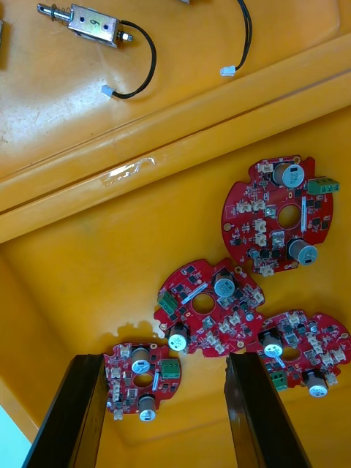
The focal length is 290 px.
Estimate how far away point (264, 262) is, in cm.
22.7
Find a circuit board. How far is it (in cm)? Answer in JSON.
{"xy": [230, 324], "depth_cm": 24.5}
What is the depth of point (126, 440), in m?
0.314
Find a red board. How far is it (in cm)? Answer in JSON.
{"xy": [329, 335], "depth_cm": 24.8}
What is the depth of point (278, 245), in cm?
22.5
